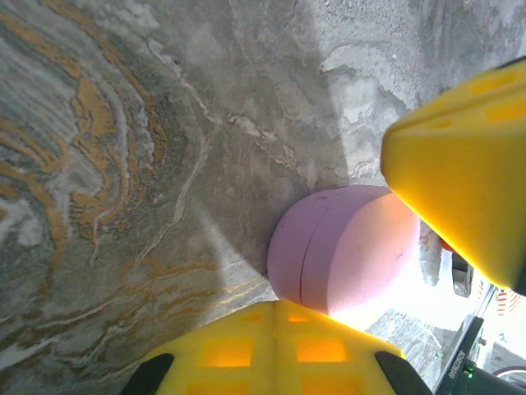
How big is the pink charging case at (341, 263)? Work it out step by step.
Real span ≈ 3.6 cm
Endpoints: (339, 312), (346, 186)
Span in pixels = √((346 − 339)² + (312 − 186)²) = 126 px
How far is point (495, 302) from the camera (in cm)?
49.3
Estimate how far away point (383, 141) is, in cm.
8.4
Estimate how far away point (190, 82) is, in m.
0.069
